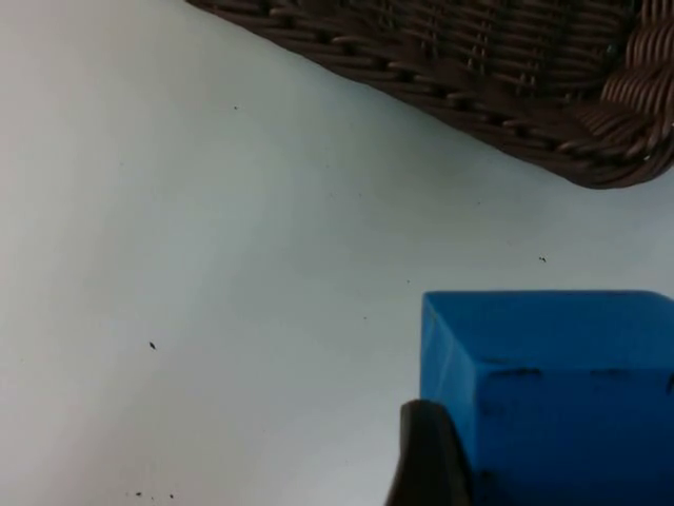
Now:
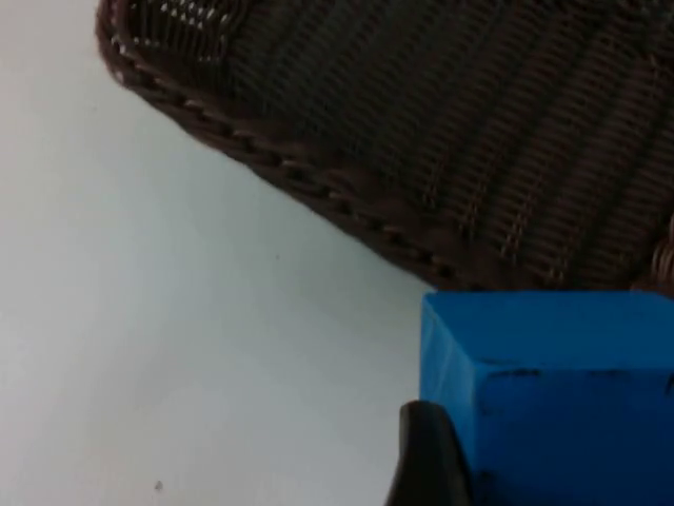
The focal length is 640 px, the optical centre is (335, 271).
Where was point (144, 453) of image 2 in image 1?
[133, 320]
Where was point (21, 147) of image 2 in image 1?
out of view
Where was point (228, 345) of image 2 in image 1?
[200, 204]
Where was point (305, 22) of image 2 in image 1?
out of view
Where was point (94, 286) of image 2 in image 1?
[55, 163]
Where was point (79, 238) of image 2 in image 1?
[33, 117]
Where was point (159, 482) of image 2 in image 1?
[152, 345]
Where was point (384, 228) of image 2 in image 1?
[334, 38]
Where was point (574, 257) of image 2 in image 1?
[545, 59]
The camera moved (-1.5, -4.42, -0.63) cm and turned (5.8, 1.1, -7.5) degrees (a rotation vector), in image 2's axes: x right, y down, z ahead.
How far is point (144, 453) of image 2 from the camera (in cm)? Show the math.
Match in image 1: (133, 320)
Lens distortion: small
Corrected for the turn = (133, 320) rotated by (-5.8, -1.1, 7.5) degrees = (108, 358)
Disparity in y = 358 - 453 = -95 px
Pixels from centre = 358 - 271 = 87 px
Depth = (focal length * move down - pixels from centre * move ahead) / disparity = (640 * (-4.42) - 87 * (-0.63)) / (-95) = (-2828.8 - (-54.81)) / (-95) = -2773.99 / (-95) = 29.2 cm
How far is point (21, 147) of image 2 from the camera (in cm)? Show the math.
Match in image 1: out of view, so can't triangulate
Depth by eye ~ 32.5 cm
